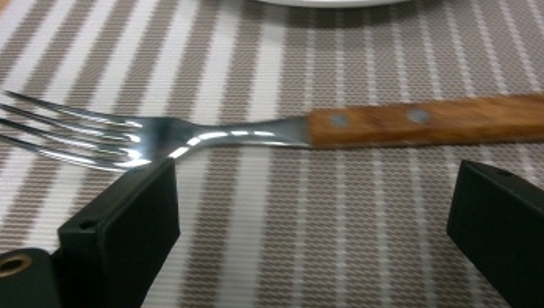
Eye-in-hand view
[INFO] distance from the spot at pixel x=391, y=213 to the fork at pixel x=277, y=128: 5cm
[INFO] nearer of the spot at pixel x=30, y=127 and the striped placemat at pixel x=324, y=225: the striped placemat at pixel x=324, y=225
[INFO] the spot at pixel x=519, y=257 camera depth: 7cm
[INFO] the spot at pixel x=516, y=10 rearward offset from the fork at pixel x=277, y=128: 3cm
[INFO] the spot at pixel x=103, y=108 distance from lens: 14cm
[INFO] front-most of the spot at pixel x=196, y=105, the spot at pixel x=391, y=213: the spot at pixel x=391, y=213
